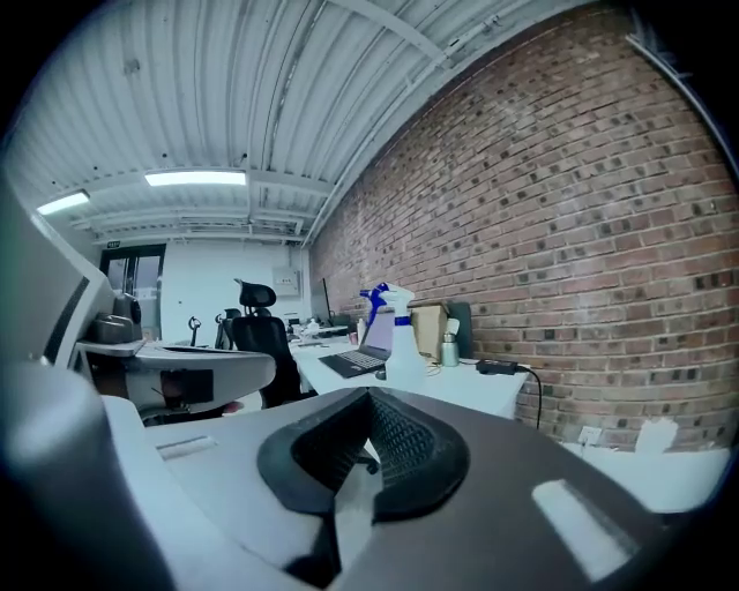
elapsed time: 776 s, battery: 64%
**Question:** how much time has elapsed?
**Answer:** 776 seconds have elapsed.

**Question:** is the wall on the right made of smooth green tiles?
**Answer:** no, the wall on the right is made of reddish-brown bricks.

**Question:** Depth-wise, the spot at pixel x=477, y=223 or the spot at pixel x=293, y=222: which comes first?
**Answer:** The spot at pixel x=477, y=223.

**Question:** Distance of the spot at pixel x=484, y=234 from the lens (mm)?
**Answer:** 709 mm.

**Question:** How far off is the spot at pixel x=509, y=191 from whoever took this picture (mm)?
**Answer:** 577 mm.

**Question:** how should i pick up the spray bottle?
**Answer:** grip it upright, avoiding the trigger

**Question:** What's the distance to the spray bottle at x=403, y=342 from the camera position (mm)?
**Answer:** 314 mm.

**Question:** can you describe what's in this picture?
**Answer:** it's a fisheye view of an office with a brick wall, a white desk holding a laptop and a spray bottle, a black office chair, and a dark gripper up close.

